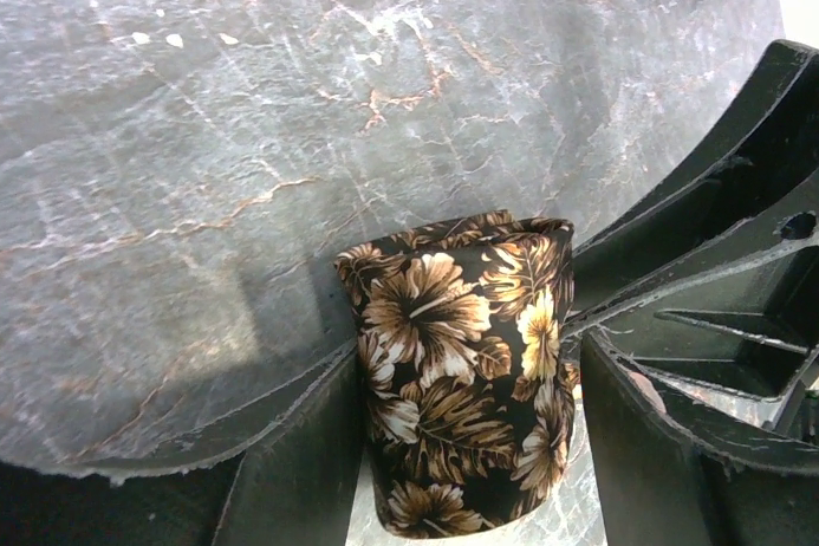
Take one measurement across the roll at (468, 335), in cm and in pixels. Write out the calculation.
Physical size ≈ 8.9 cm
Opposite edges: (449, 219), (500, 526)
Size in pixels = √((500 - 449)² + (526 - 219)²) = 311 px
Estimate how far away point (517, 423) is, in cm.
11.9
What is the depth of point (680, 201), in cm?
17.4
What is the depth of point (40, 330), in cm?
10.1
